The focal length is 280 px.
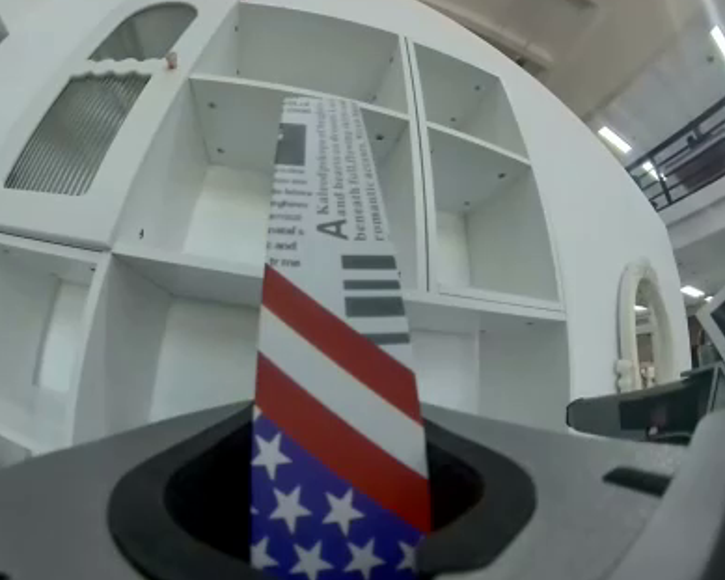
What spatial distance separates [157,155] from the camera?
31.7 cm

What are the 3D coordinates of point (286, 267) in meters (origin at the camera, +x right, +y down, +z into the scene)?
(-0.028, -0.008, 0.100)

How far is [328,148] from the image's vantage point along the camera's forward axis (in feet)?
0.423

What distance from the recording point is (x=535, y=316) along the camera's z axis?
0.433 metres

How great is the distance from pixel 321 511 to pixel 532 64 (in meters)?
6.040

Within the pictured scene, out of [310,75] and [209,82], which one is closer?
[209,82]

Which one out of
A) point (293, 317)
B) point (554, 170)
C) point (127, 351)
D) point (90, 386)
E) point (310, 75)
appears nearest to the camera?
point (293, 317)

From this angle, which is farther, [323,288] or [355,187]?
[355,187]

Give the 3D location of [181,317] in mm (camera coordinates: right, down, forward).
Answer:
(-349, 60, 483)

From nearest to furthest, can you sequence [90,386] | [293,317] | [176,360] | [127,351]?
1. [293,317]
2. [90,386]
3. [127,351]
4. [176,360]

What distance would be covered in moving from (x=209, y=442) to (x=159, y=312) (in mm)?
482

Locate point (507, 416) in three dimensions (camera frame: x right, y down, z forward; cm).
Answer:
(30.3, 26.3, 54.5)

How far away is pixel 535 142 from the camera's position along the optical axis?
1.010m

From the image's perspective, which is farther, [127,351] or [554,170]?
[554,170]

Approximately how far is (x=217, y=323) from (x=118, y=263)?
0.815 ft

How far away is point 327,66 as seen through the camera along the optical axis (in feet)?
2.005

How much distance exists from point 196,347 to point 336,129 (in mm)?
502

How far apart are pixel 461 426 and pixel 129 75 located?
61.4 cm

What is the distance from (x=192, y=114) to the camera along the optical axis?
1.298ft

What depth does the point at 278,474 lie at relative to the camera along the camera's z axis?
0.070 metres

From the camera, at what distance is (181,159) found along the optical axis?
1.330 feet

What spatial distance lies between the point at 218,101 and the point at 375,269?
502 mm

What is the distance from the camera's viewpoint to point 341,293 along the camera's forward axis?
100 mm
